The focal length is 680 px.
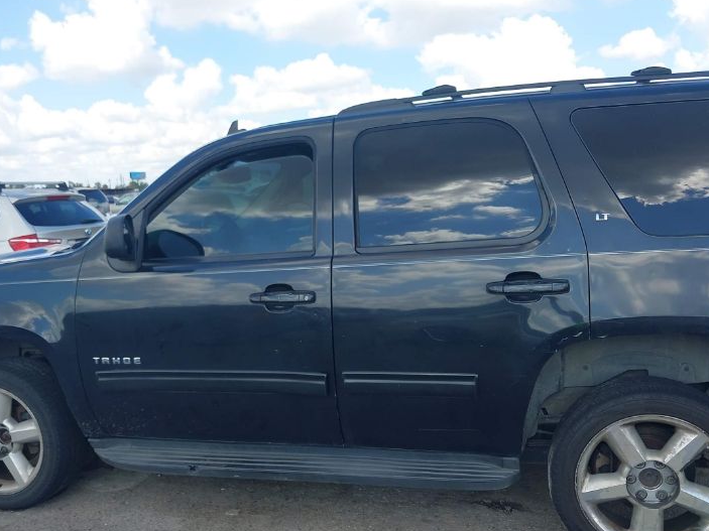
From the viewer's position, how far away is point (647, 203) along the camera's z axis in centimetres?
275

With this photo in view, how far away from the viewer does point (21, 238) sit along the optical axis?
7.21 metres

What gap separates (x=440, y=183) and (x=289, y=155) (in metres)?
0.73

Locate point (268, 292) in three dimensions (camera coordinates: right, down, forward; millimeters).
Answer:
(-376, 120, 2989)

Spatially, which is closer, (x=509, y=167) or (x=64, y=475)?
(x=509, y=167)

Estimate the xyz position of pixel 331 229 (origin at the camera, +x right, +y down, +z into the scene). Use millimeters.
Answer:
(-103, -160, 3012)

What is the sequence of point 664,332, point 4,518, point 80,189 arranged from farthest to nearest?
point 80,189 → point 4,518 → point 664,332

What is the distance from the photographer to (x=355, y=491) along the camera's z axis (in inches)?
142

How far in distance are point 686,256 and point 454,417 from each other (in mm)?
1113

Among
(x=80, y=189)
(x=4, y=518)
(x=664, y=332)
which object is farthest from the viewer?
(x=80, y=189)

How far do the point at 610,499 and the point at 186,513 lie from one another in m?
2.01

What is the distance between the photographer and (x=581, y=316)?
270 cm

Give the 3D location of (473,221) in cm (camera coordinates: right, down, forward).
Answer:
(50, -19, 290)

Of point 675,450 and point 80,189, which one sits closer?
point 675,450

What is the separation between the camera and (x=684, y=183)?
8.98ft

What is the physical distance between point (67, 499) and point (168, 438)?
80 centimetres

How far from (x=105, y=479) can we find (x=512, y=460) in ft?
7.59

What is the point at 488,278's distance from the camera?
278 centimetres

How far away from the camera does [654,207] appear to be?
274 centimetres

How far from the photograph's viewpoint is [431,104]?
3.07 meters

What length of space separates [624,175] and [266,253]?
1557 mm

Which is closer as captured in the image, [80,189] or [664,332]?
[664,332]

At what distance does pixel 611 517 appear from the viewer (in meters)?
2.90
